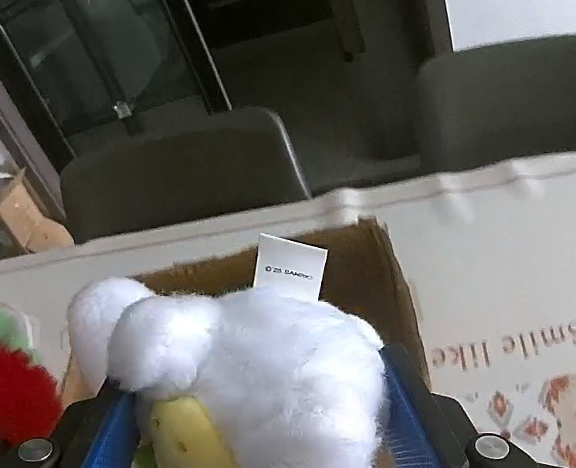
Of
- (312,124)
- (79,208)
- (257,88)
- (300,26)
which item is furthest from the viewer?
(300,26)

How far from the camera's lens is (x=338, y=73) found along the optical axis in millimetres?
2482

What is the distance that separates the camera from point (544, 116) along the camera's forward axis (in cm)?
55.8

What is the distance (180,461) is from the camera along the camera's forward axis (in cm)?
9.0

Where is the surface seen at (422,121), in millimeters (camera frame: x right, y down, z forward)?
(177, -146, 595)

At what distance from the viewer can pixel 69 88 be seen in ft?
4.986

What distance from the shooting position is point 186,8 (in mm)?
1305

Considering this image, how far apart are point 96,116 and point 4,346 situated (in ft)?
5.343

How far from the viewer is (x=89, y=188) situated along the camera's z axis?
0.664 meters

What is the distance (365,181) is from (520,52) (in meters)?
1.211

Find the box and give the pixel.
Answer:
(378, 272)

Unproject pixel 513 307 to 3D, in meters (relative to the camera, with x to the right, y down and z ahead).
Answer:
(0.213, 0.069, 0.410)

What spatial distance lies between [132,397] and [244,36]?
334.0 centimetres

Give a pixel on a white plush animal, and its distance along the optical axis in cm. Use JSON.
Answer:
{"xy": [282, 411], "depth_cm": 8.6}

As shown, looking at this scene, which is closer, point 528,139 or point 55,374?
point 55,374

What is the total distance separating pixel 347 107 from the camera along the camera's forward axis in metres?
2.182

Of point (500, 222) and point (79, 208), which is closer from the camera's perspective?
point (500, 222)

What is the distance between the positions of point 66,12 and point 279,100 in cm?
130.2

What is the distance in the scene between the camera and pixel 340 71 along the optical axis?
2.492 meters
